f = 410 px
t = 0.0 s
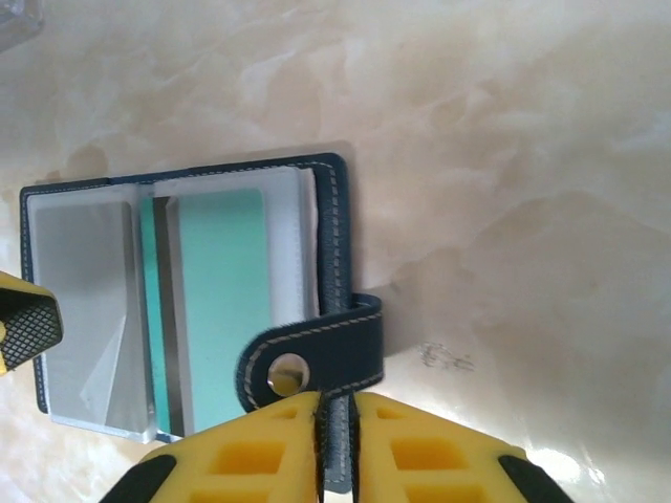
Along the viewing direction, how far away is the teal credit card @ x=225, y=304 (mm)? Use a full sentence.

Relative to the camera, the teal credit card @ x=225, y=304 sits at a depth of 132 mm.

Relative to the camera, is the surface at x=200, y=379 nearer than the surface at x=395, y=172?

no

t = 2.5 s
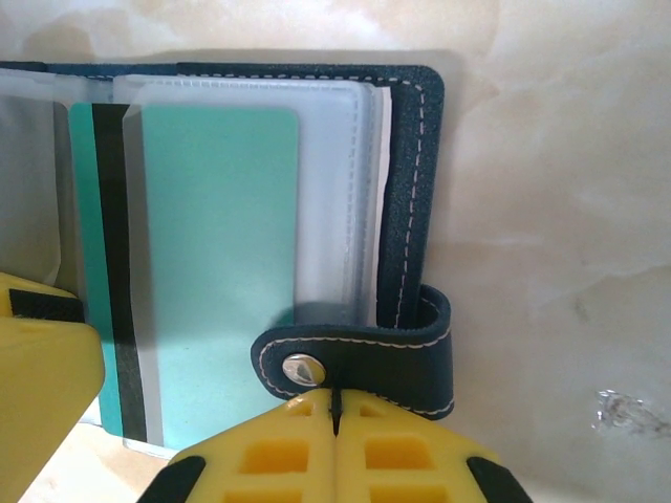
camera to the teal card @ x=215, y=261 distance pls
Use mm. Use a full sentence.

The image puts the teal card @ x=215, y=261 at a depth of 91 mm.

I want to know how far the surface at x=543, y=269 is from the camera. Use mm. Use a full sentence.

In this image, the depth of the surface at x=543, y=269 is roughly 80 mm.

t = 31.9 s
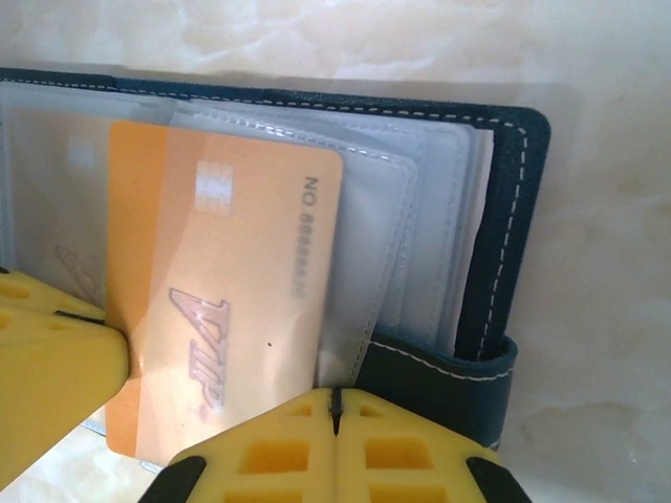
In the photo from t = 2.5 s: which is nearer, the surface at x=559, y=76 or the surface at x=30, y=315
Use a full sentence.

Of the surface at x=559, y=76 and the surface at x=30, y=315, the camera is closer to the surface at x=559, y=76.

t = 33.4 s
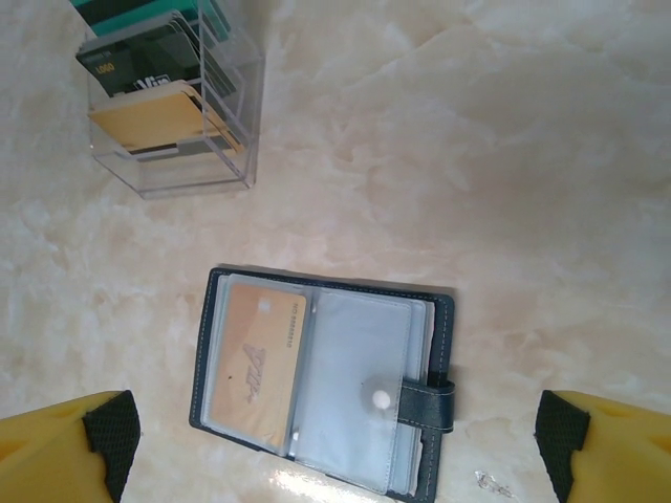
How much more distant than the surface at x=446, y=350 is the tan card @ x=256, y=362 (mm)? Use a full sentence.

The extra depth of the tan card @ x=256, y=362 over the surface at x=446, y=350 is 40 mm.

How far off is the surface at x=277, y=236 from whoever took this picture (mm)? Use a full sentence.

The surface at x=277, y=236 lies at roughly 260 mm from the camera.

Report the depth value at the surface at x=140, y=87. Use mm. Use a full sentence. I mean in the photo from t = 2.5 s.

The camera sees the surface at x=140, y=87 at a depth of 87 mm.

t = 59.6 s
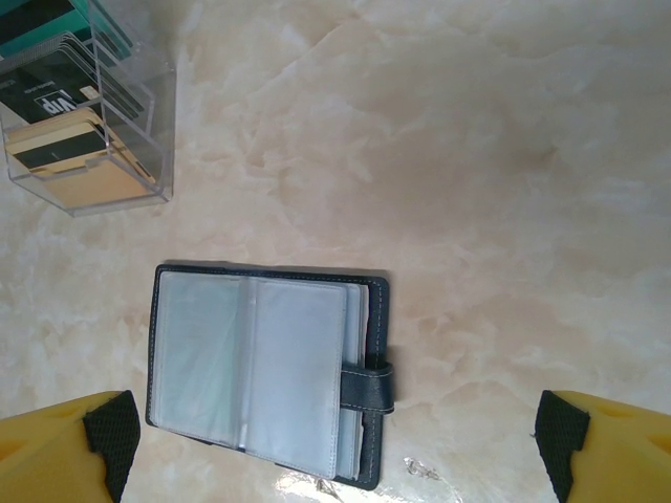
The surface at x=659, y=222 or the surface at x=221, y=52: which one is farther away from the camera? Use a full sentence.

Of the surface at x=659, y=222 and the surface at x=221, y=52, the camera is farther from the surface at x=221, y=52.

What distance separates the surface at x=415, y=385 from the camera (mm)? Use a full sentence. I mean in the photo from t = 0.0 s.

The estimated depth of the surface at x=415, y=385 from the camera is 120 mm.

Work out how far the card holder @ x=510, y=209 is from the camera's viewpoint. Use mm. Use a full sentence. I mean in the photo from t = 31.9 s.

The image puts the card holder @ x=510, y=209 at a depth of 77 mm.

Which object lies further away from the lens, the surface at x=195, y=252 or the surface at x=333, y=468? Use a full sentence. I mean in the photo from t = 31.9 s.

Of the surface at x=195, y=252 and the surface at x=333, y=468, the more remote from the camera is the surface at x=195, y=252.

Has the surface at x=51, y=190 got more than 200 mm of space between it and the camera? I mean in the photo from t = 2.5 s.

no

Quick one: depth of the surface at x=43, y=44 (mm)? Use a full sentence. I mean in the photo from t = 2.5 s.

The distance from the camera to the surface at x=43, y=44 is 109 mm.

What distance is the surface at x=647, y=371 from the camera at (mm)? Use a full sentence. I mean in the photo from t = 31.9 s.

The scene depth at the surface at x=647, y=371 is 78 mm.

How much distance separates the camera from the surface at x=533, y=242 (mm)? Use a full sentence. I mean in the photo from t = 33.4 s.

In camera coordinates, the surface at x=533, y=242 has a depth of 197 mm.

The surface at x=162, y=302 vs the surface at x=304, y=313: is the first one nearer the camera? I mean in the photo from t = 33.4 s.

no

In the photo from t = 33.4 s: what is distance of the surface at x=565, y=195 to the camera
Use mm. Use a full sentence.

Along the camera's viewing axis, the surface at x=565, y=195 is 193 mm out.

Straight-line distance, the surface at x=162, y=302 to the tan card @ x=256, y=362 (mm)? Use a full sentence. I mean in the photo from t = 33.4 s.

Measured in 3D, the distance from the surface at x=162, y=302 to the tan card @ x=256, y=362 is 99 mm.

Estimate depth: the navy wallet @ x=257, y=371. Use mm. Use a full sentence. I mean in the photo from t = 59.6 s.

In camera coordinates, the navy wallet @ x=257, y=371 has a depth of 224 mm.

